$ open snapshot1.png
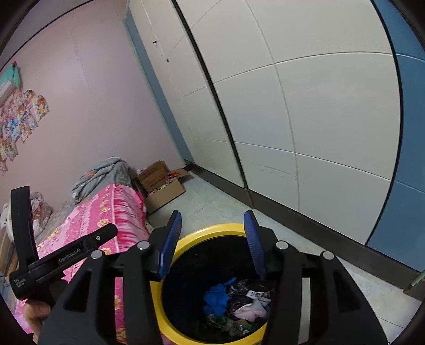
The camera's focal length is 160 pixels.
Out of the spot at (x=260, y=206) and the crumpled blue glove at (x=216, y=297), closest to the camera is the crumpled blue glove at (x=216, y=297).
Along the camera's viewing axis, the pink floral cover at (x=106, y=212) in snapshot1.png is 52.6 cm out.
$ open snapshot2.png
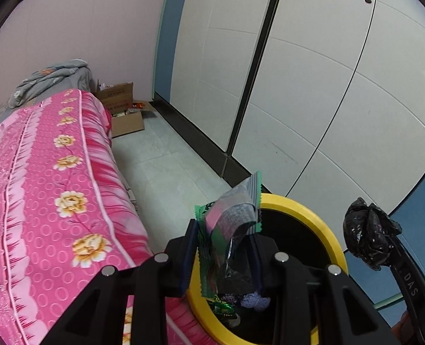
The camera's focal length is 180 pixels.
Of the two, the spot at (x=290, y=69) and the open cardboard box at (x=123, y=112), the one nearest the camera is the spot at (x=290, y=69).
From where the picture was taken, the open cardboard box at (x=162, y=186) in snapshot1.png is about 162.8 cm away.
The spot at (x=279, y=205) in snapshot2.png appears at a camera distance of 30.3 cm.
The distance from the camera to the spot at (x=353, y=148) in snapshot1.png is 32.5 cm.
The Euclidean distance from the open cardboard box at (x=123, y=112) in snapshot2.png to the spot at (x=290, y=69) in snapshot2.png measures 124.5 cm.
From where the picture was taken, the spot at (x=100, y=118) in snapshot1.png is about 136.6 cm away.
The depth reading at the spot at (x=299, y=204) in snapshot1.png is 65.5 cm.
